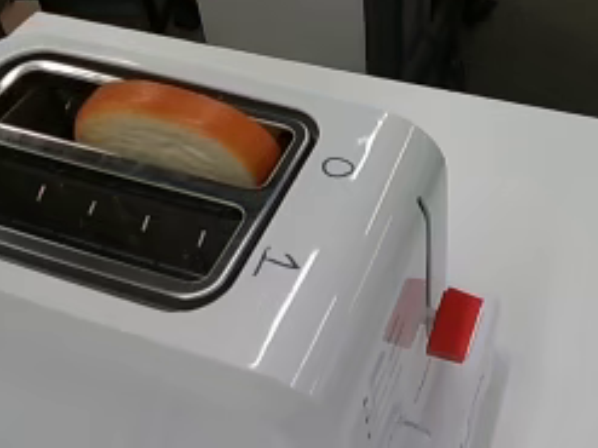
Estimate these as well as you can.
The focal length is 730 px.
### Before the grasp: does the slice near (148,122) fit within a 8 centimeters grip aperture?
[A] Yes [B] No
[A]

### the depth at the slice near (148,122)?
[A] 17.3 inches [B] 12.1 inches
[B]

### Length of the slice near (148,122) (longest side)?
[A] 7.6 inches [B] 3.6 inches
[B]

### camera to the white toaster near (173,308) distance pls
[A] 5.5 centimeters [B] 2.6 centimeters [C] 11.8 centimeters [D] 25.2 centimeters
[D]

